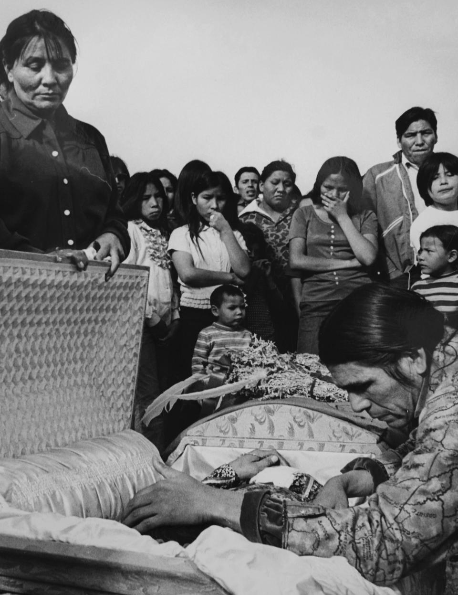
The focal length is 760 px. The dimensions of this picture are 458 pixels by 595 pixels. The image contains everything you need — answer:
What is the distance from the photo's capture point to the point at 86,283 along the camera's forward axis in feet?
7.14

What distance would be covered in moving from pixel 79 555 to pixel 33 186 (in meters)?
1.55

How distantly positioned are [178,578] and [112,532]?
187 mm

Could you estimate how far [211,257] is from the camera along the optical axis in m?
3.28

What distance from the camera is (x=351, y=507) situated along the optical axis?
149 centimetres

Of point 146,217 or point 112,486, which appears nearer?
point 112,486

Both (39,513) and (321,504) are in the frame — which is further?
(321,504)

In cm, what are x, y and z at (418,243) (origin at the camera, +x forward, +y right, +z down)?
(301, 75, -21)

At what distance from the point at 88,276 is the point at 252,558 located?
108cm

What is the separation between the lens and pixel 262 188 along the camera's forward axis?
320 cm

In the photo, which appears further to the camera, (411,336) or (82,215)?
(82,215)

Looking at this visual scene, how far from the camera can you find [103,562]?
1.37 m

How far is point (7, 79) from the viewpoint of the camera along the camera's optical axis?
253 cm

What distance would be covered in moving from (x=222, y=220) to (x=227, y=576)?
214 cm

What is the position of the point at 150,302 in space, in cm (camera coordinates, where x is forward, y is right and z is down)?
(323, -33, 2)

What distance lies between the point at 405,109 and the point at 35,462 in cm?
177

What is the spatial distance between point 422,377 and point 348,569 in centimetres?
45

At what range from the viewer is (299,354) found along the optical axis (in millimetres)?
3152

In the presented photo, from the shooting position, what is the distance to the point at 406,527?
1415 mm

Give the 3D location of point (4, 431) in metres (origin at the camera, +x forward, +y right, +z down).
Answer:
(2.04, -0.60, 0.36)

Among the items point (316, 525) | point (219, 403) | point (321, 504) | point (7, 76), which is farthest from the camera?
point (219, 403)

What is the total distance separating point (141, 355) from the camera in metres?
3.09

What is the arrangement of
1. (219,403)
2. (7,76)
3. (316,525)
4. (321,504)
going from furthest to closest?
(219,403)
(7,76)
(321,504)
(316,525)
